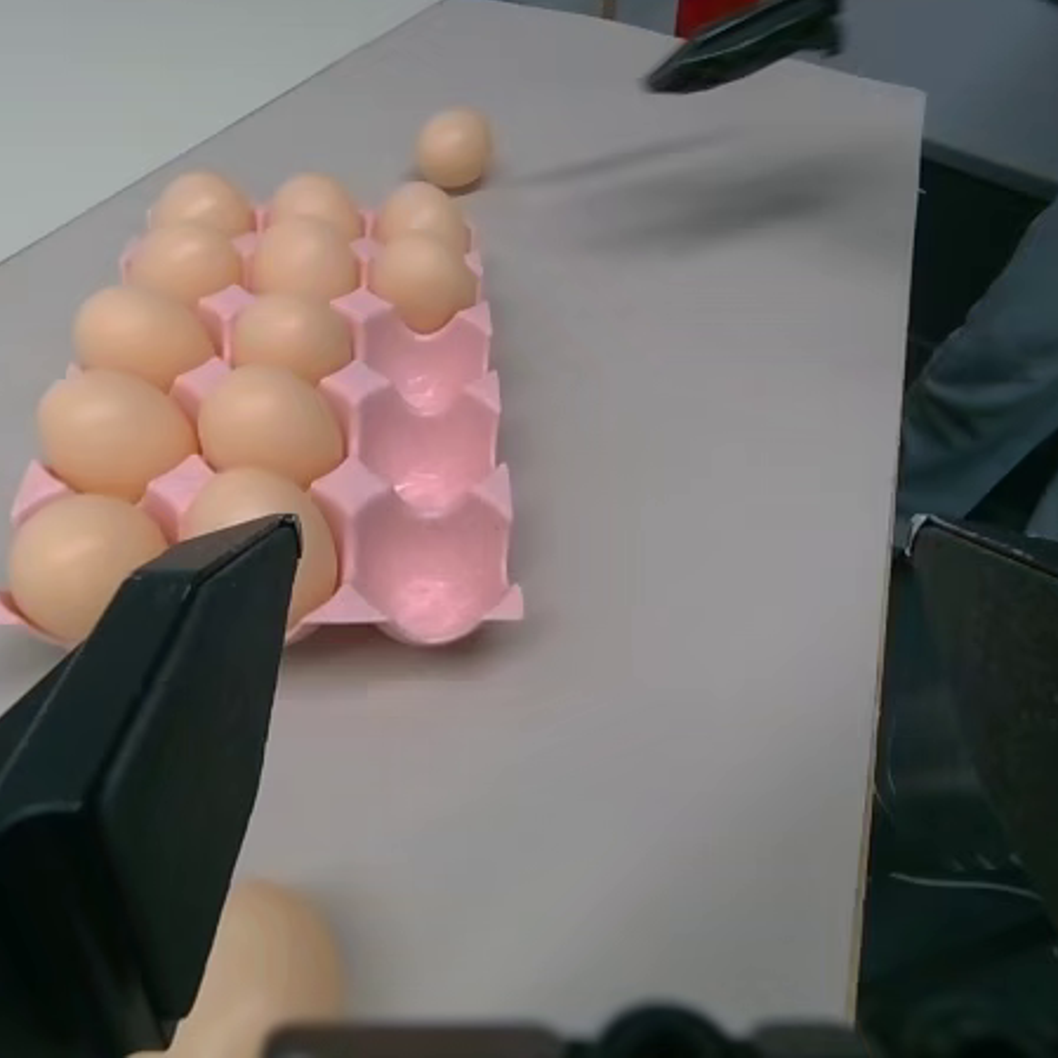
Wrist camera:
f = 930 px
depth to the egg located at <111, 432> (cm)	25.2
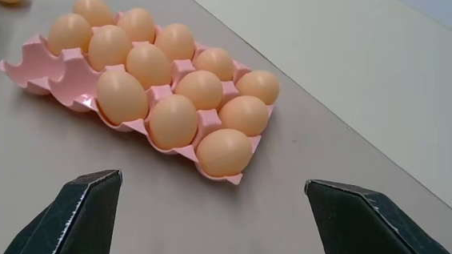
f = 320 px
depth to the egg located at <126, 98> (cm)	24.9
